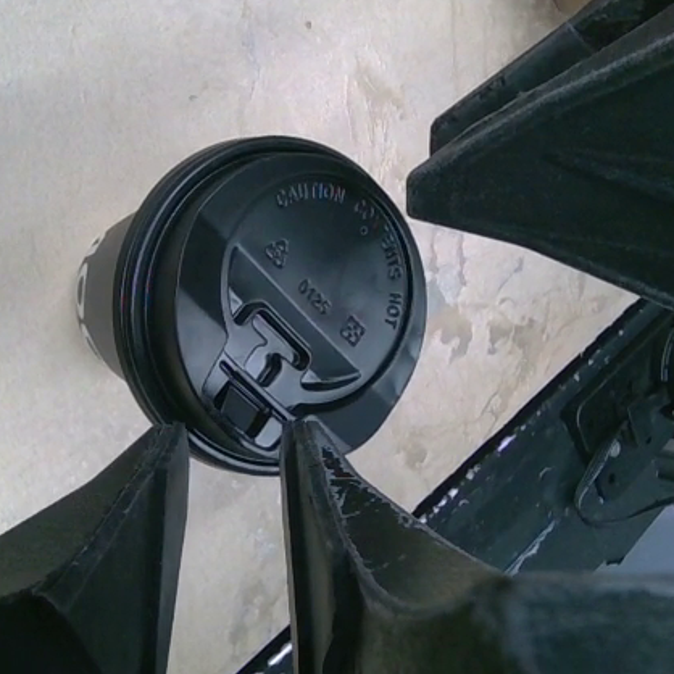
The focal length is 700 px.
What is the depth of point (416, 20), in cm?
33.7
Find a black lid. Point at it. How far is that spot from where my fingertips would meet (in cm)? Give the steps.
Where the fingertips would meet: at (236, 436), depth ≈ 14.8 cm
Black lid: at (270, 313), depth ≈ 17.1 cm
Ahead = object depth − fingertip depth = 17.1 − 14.8 = 2.3 cm
Right of the fingertips ≈ 0.7 cm
Down from the fingertips ≈ -2.6 cm
Total distance = √(ahead² + right² + down²) = √(2.3² + 0.7² + (-2.6)²) = 3.5 cm
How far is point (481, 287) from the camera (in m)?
0.368
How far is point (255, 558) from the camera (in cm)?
30.8
